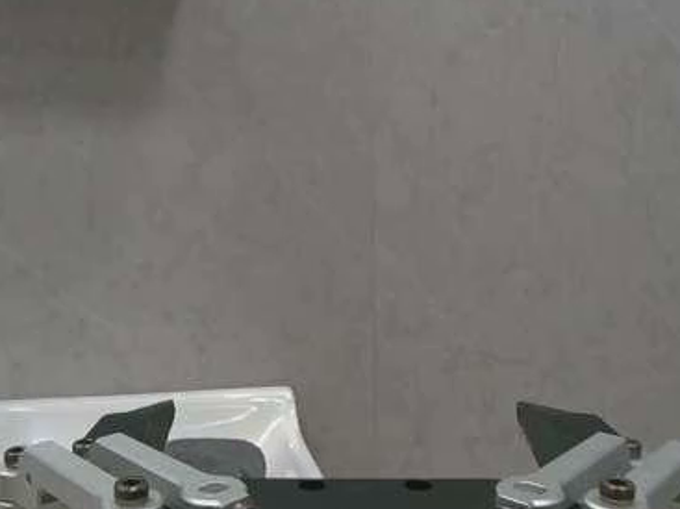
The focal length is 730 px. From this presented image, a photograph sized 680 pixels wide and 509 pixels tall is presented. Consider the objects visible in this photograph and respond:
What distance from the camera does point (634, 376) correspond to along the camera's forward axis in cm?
74.0

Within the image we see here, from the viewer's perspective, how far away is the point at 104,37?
613 mm

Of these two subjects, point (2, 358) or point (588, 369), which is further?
point (588, 369)

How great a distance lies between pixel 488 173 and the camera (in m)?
0.697

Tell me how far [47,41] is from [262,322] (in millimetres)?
307

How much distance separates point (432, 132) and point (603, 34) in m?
0.200

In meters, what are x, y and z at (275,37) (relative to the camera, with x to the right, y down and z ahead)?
(-0.059, -0.195, 0.646)

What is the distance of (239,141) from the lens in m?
0.644

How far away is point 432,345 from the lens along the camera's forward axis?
2.279 feet

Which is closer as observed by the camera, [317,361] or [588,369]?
[317,361]

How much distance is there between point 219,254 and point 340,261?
11.1 cm

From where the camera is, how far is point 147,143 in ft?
2.054

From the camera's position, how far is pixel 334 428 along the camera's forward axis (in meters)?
0.676

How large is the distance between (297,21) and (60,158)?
9.52 inches

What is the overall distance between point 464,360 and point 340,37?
325 mm

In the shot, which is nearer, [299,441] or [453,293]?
[299,441]

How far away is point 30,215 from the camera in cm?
60.5

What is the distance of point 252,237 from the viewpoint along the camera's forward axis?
652 millimetres

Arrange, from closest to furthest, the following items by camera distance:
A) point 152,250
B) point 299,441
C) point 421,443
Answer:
point 299,441, point 152,250, point 421,443

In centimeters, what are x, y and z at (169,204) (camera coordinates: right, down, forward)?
(-15.1, -4.4, 63.3)

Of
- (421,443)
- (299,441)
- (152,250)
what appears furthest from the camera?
(421,443)

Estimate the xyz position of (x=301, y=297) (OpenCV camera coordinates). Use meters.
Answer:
(-0.036, 0.039, 0.664)

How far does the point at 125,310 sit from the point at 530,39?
1.495 ft
